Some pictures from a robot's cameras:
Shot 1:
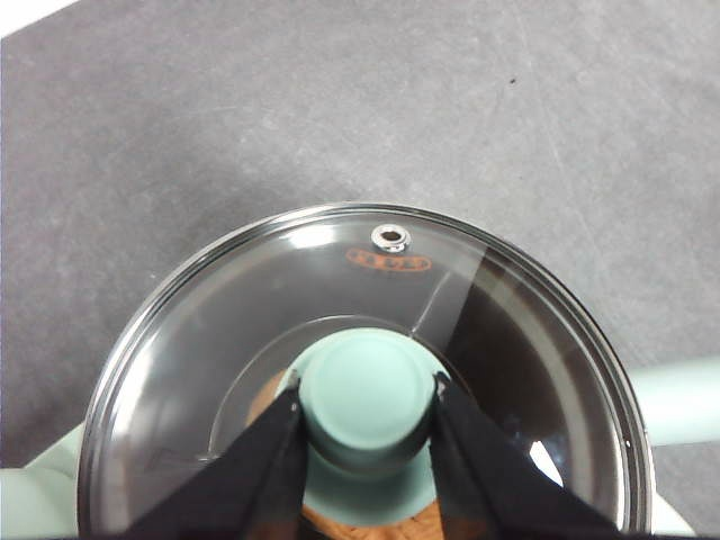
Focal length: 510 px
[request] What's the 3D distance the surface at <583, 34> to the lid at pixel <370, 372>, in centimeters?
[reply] 42.6 centimeters.
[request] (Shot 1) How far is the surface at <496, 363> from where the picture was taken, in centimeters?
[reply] 16.9 centimeters.
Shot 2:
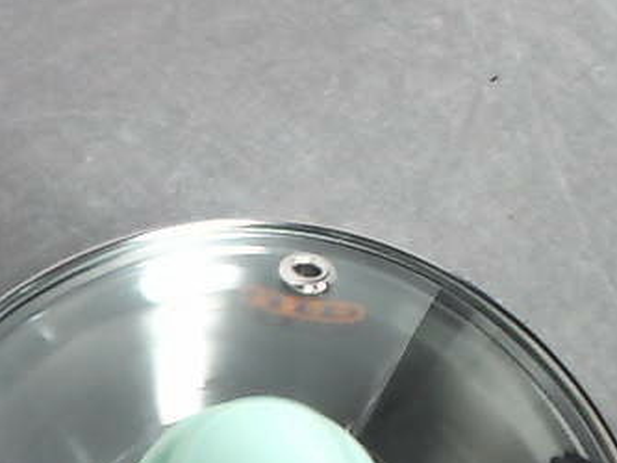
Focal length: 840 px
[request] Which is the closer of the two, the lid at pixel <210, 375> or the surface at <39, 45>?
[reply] The lid at pixel <210, 375>.
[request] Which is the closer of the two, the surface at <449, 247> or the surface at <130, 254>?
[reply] The surface at <130, 254>.
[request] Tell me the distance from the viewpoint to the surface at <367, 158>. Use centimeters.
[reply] 41.3 centimeters.
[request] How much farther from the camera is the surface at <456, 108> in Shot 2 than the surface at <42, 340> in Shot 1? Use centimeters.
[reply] 13.6 centimeters.
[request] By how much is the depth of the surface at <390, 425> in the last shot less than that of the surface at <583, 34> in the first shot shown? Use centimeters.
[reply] 21.9 centimeters.
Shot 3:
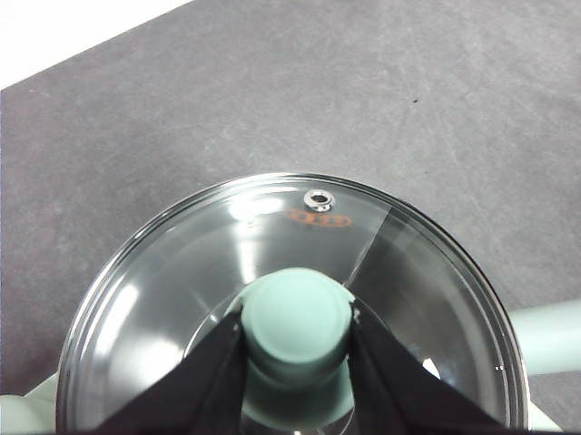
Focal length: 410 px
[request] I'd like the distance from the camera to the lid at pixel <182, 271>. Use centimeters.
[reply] 16.6 centimeters.
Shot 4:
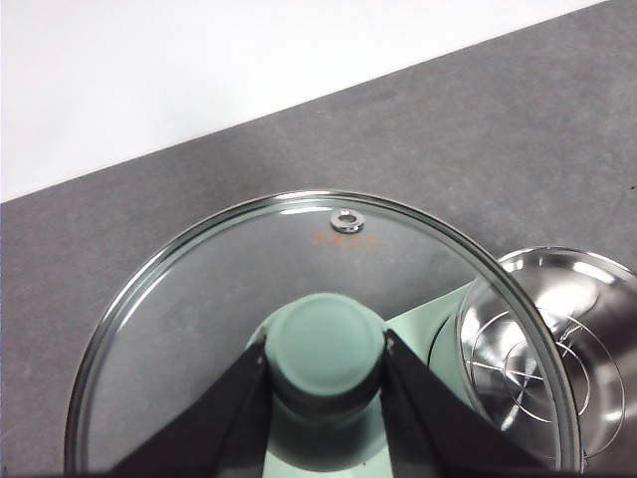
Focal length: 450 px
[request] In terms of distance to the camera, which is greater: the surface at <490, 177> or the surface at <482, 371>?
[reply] The surface at <490, 177>.
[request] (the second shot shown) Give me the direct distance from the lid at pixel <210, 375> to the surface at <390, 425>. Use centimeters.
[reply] 4.7 centimeters.
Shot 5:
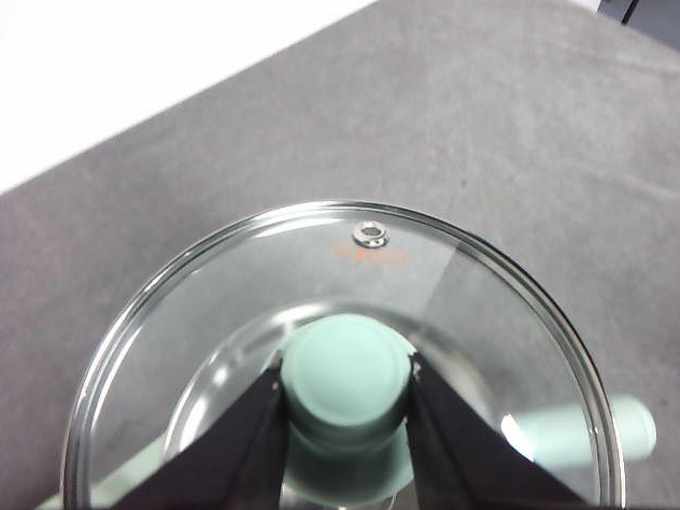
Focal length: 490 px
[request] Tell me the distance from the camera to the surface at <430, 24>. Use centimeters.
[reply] 63.4 centimeters.
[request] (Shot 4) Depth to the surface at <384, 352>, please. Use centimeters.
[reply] 10.7 centimeters.
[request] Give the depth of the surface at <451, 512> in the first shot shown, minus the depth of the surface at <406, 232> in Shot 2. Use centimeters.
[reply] -28.9 centimeters.
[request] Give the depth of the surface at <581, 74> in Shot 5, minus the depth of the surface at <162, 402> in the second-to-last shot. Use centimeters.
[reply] 44.1 centimeters.
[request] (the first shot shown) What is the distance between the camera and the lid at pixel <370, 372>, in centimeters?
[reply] 11.0 centimeters.
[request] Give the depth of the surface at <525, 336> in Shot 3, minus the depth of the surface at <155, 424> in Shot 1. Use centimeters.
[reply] 2.8 centimeters.
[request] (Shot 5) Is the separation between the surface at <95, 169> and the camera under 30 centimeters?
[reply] No.
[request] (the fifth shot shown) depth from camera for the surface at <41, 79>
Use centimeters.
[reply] 42.5 centimeters.
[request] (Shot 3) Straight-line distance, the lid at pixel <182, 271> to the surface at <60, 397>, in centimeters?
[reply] 5.8 centimeters.
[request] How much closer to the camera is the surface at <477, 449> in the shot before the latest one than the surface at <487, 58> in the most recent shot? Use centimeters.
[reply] 52.8 centimeters.
